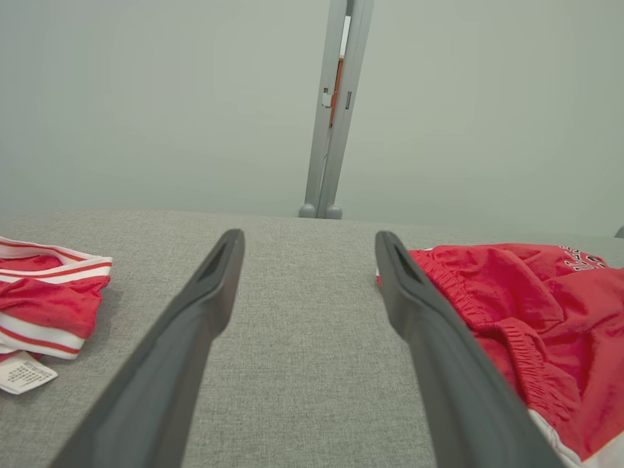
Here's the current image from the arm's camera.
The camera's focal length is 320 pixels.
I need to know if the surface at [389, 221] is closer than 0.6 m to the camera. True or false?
false
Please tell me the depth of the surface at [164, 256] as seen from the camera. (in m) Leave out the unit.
0.309
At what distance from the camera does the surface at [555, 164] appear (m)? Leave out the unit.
0.806
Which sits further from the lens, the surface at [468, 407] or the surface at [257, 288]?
surface at [257, 288]
